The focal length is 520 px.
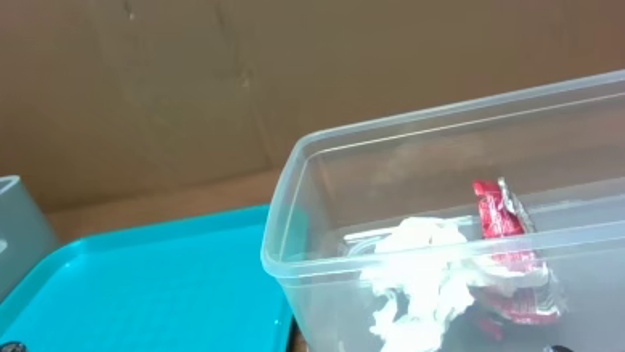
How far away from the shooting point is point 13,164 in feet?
2.28

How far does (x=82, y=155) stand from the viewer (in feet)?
2.22

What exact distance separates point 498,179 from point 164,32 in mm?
392

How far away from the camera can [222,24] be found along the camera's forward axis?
57.8cm

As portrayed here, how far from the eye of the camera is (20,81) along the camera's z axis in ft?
2.08

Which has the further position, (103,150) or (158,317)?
(103,150)

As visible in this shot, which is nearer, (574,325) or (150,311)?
(574,325)

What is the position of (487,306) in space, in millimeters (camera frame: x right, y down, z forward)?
(89, 67, 272)

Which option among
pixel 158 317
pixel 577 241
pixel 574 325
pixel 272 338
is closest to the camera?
pixel 577 241

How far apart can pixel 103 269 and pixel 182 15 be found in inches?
11.40

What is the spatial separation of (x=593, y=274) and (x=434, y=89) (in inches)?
14.37

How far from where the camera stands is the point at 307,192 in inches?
15.49

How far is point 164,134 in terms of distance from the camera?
649 mm

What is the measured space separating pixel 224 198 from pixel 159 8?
227mm

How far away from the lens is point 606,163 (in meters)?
0.42

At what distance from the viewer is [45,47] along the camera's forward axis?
1.999ft

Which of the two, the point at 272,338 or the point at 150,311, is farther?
the point at 150,311

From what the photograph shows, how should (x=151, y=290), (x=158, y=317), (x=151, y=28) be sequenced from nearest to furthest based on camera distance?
(x=158, y=317)
(x=151, y=290)
(x=151, y=28)

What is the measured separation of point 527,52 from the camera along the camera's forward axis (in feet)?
1.86

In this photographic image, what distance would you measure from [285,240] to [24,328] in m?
0.31

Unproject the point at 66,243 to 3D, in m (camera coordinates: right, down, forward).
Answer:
(-0.300, 0.082, 0.617)

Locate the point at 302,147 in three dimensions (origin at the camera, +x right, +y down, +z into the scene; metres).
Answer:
(-0.008, -0.023, 0.411)

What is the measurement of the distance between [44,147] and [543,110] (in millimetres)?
599
